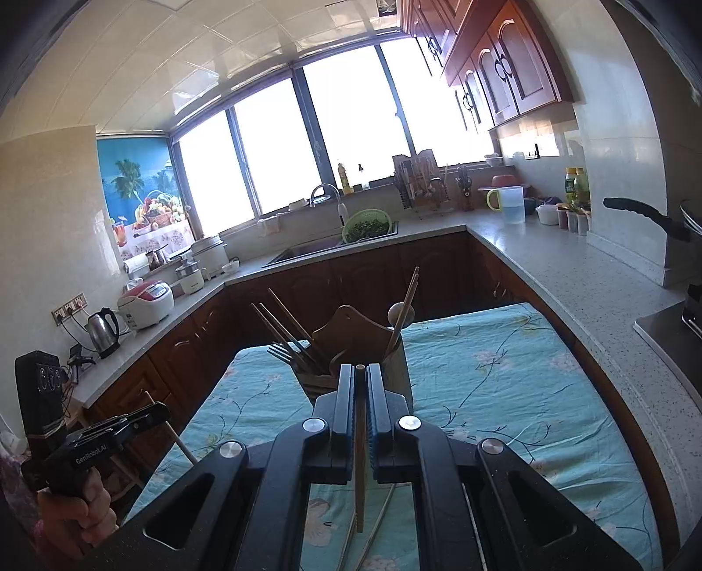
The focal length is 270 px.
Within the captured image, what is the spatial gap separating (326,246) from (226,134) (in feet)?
5.206

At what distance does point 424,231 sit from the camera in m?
1.194

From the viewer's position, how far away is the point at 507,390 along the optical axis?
13.30 inches

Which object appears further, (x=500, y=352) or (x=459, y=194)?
(x=459, y=194)

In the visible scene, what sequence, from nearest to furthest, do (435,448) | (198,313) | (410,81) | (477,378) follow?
(435,448) < (477,378) < (198,313) < (410,81)

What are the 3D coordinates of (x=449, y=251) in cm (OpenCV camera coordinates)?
(43.8, -22.5, 119.5)

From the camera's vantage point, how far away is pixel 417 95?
170.7 cm

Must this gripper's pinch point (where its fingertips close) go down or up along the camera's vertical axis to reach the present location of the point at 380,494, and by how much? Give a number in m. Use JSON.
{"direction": "down", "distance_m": 0.193}

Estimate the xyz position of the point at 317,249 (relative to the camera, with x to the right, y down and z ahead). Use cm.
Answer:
(-23.2, -30.6, 159.5)

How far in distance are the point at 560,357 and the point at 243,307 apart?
5.235ft

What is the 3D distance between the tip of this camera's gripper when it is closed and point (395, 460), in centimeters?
6.4

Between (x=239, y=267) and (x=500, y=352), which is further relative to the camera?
(x=239, y=267)

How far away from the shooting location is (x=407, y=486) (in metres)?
0.259

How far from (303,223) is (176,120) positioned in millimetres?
1660

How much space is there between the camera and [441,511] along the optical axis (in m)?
0.045

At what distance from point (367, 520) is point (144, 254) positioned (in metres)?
2.048

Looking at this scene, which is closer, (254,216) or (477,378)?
(477,378)

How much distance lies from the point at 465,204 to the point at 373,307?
0.849 m

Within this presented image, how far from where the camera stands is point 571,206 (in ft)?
2.177

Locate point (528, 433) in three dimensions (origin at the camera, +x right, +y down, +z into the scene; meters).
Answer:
(0.220, 0.169, 0.259)

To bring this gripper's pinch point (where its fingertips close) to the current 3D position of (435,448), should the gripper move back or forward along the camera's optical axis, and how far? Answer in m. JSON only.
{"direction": "back", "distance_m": 0.064}

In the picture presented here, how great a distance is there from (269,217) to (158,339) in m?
1.456

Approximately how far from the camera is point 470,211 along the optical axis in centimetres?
140.3

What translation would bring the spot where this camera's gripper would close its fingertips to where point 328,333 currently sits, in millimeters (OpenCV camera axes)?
(-38, 9, 238)

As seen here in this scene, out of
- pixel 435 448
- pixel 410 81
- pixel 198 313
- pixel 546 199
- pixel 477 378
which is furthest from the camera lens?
pixel 410 81

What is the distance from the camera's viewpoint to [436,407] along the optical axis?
1.182 ft

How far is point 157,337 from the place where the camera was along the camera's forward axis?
3.134 ft
